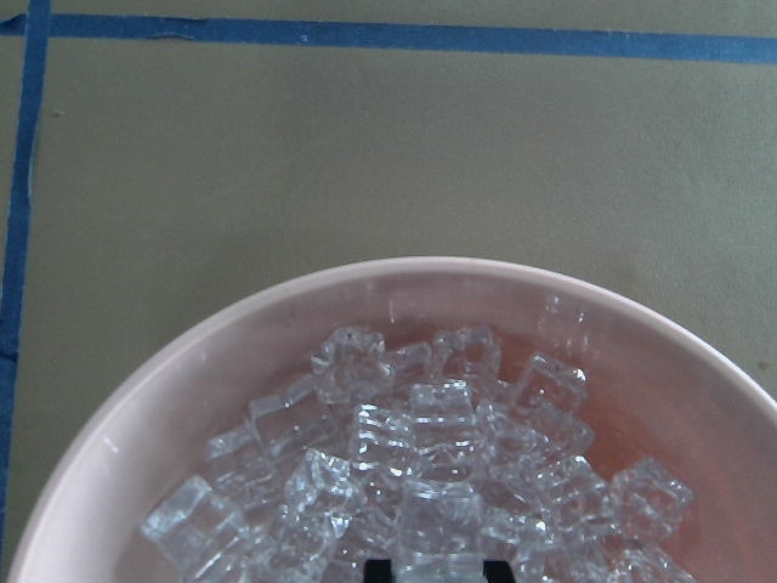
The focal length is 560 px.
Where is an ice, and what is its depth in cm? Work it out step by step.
Pixel: (651, 501)
Edge pixels: (613, 476), (676, 529)
Span in pixels = √((676 − 613)² + (529 − 476)²) = 82 px
True span ≈ 2.4 cm
Depth = focal length × true span ÷ span in pixels = 560 × 2.4 ÷ 82 = 16.4 cm
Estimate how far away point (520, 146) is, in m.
0.225
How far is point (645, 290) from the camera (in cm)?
22.0
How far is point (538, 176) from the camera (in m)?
0.224
